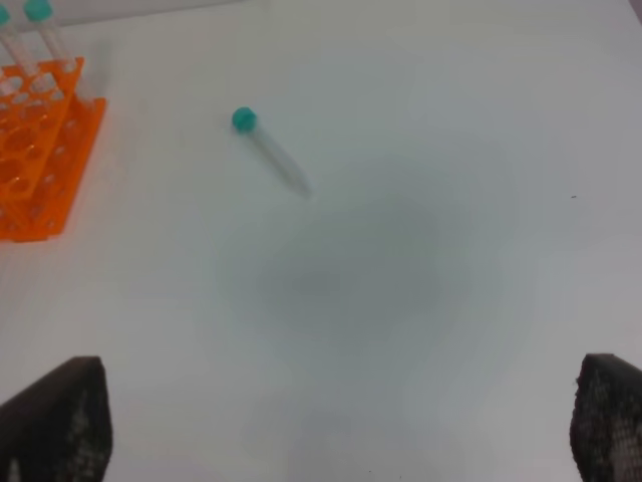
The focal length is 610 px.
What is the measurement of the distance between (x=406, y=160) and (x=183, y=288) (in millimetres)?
214

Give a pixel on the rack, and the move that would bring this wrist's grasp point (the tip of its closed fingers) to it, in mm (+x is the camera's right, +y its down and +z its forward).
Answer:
[40, 171], offset (-223, -85, 362)

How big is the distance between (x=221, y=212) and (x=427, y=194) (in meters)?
0.171

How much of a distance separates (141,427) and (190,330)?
7.3 centimetres

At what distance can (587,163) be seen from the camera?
1.640ft

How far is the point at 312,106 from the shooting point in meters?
0.578

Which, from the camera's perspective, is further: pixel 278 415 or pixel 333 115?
pixel 333 115

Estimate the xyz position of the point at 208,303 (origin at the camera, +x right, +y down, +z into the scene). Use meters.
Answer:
(-0.085, 0.046, 0.453)

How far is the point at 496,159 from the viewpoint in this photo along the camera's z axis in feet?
1.684

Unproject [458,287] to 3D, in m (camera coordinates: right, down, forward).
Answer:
(0.098, 0.033, 0.441)

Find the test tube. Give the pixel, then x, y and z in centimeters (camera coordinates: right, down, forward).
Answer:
[269,150], at (-4.8, -8.2, 54.7)

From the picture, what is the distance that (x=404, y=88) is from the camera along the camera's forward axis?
58.0 centimetres

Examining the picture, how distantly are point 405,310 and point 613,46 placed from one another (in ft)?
1.167

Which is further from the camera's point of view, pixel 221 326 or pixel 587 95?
pixel 587 95

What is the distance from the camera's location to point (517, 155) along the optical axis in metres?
0.513

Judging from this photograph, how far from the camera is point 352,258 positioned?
1.526 feet

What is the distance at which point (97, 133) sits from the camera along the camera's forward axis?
1.899 ft

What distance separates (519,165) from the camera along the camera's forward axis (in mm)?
506

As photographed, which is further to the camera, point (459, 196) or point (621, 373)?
point (459, 196)
